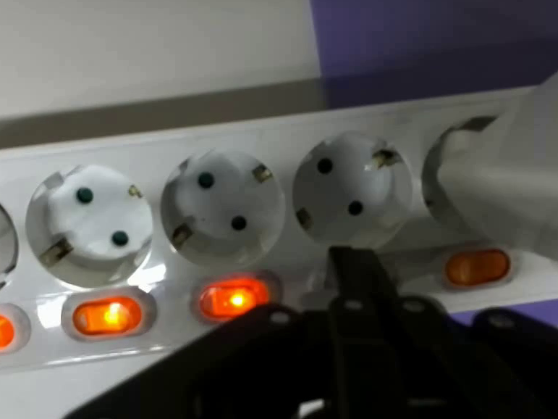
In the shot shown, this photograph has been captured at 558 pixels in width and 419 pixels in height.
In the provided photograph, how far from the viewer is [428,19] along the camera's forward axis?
0.204 metres

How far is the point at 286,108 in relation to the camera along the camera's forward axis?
0.204 m

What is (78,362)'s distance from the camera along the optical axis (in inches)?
6.96

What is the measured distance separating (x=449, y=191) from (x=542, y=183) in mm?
46

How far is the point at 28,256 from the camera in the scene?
165 mm

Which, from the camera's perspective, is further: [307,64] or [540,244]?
[307,64]

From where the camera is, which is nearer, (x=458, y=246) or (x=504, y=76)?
(x=458, y=246)

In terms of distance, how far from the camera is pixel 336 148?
0.599 ft

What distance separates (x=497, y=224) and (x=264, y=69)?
10.2 cm

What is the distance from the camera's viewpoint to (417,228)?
0.178 metres

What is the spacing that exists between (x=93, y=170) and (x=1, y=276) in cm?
4.4

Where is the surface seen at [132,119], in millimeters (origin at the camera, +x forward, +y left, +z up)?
(198, 55, 34)

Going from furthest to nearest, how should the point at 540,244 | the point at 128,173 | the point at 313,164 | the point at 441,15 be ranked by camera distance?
the point at 441,15 → the point at 313,164 → the point at 128,173 → the point at 540,244

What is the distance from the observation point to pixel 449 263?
181 millimetres

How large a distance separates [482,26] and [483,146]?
7.7cm

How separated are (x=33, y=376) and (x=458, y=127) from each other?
0.609 feet

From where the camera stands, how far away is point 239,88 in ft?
0.659

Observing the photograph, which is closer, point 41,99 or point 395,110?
point 395,110

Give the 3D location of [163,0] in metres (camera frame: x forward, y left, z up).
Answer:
(0.193, 0.042, 0.076)

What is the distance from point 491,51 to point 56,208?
0.557ft

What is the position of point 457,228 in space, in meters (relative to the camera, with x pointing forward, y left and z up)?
(0.178, -0.059, -0.006)

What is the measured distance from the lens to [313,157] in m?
0.183

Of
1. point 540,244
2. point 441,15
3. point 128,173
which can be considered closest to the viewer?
point 540,244
